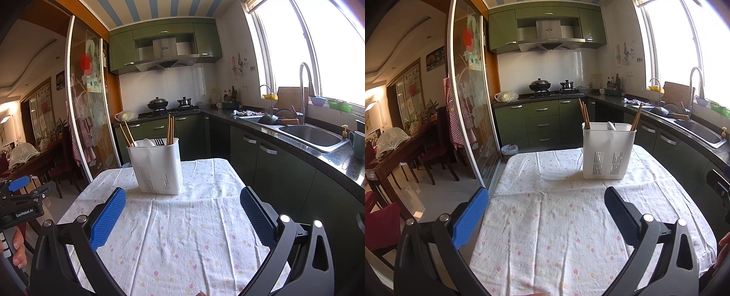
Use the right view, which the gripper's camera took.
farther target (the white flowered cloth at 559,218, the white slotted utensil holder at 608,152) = The white slotted utensil holder
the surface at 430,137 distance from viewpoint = 6 feet
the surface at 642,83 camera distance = 4 feet
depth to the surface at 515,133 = 6 feet
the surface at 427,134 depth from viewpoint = 5 feet
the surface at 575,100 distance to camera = 6 feet
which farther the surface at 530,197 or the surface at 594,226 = The surface at 530,197
